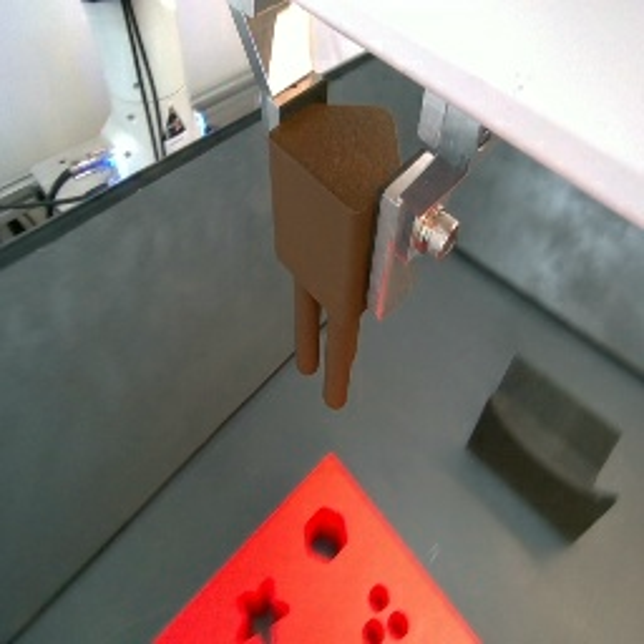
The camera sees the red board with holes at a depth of 0.33m.
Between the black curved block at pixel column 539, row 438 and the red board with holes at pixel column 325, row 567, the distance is 0.28m.
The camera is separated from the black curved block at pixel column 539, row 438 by 0.44m.
